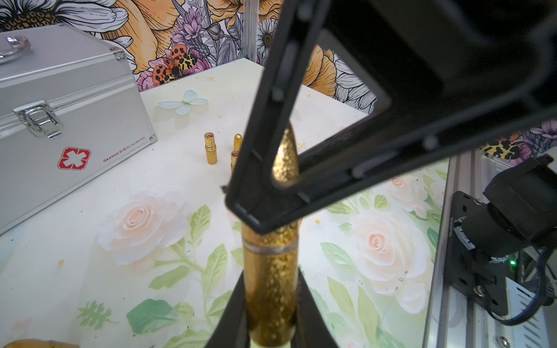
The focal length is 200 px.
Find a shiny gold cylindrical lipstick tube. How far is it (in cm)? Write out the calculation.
Pixel: (209, 138)
Opposite edges: (209, 132), (211, 164)
Apparent span = sqrt((211 - 209)**2 + (164 - 132)**2) = 32 px
Real span ~ 5.9 cm
Distance from the camera = focal length * real span / apparent span = 200 * 5.9 / 32 = 36.9 cm
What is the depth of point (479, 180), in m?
0.429
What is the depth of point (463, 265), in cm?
29.2
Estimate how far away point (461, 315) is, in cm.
25.7
